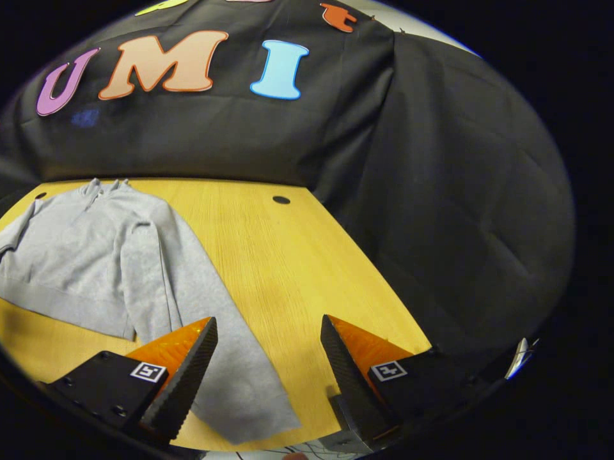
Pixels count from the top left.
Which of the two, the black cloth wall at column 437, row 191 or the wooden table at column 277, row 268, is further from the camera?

black cloth wall

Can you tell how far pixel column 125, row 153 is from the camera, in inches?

16.8

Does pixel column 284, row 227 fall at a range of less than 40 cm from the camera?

No.

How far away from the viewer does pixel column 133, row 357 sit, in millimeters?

53

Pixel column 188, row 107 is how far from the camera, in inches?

17.8

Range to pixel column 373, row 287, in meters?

0.395

